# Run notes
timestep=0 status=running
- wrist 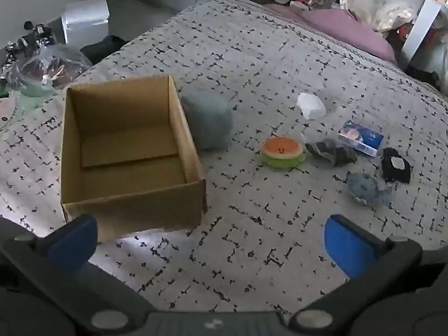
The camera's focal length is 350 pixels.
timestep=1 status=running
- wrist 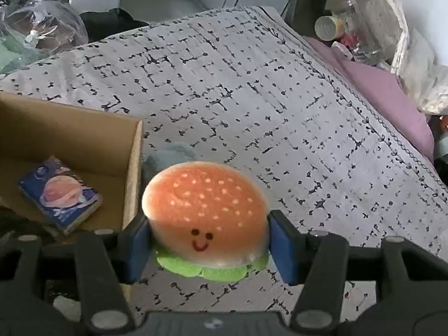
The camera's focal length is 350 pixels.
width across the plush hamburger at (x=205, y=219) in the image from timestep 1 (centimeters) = 4.3
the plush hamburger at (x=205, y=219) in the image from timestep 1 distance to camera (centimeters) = 11.7
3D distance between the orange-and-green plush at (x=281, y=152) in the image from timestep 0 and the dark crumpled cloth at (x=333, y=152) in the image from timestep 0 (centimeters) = 7.3
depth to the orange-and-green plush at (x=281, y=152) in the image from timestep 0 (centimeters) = 47.7
